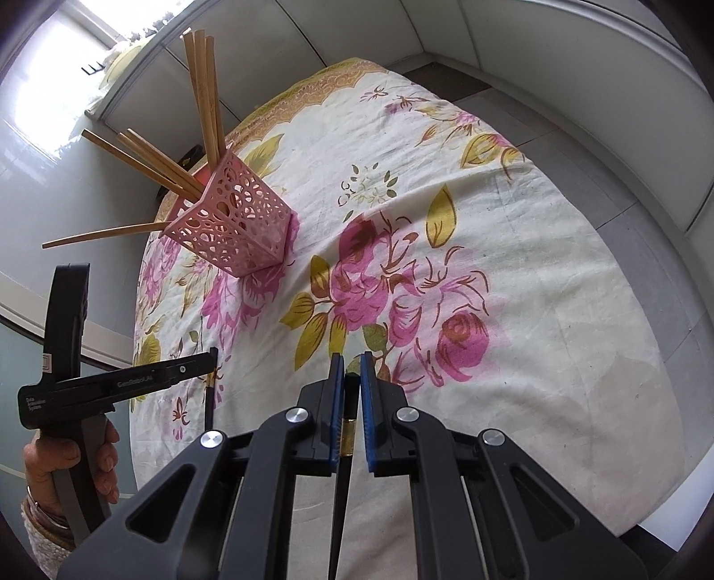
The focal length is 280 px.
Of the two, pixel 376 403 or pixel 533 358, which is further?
pixel 533 358

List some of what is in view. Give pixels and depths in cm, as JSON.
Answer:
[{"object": "white cloth", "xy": [536, 312], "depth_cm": 13.3}, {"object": "chopstick", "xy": [209, 404], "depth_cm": 22.5}, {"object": "pink lattice holder", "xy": [241, 228], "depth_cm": 20.8}]

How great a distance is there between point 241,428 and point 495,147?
0.323 metres

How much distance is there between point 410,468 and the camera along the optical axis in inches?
2.40

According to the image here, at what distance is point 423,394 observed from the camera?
0.489 feet

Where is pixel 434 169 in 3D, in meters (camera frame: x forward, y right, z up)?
(0.209, 0.070, 0.106)

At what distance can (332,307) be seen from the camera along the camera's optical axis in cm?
20.4

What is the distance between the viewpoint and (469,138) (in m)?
0.204

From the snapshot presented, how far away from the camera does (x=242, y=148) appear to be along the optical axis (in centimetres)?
43.3

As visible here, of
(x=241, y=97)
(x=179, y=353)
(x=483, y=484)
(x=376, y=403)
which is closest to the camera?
(x=483, y=484)

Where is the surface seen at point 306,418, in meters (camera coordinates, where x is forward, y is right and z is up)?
(0.072, -0.013, -0.035)

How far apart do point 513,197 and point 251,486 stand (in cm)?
21.4

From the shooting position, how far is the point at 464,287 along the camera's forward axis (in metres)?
0.162

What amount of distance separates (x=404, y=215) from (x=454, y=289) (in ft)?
0.241

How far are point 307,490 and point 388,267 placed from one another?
0.558 ft

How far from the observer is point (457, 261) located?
171mm

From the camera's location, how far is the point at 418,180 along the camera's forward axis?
21.3 cm

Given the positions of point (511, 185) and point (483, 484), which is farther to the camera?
point (511, 185)
